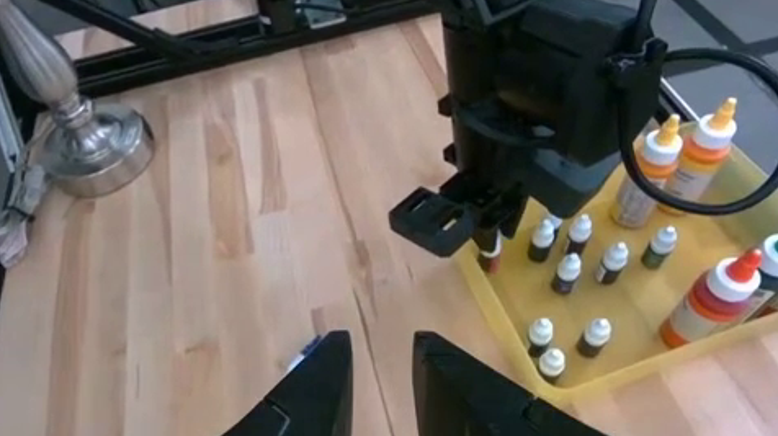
Would a 2 centimeters slot accommodate the bottle at 715,302 widthwise? True or false?
=> false
please estimate depth for the yellow tray
=> 45.6 centimeters
Guess how far the bottle at 715,302 is from the lens.
=> 36.6 centimeters
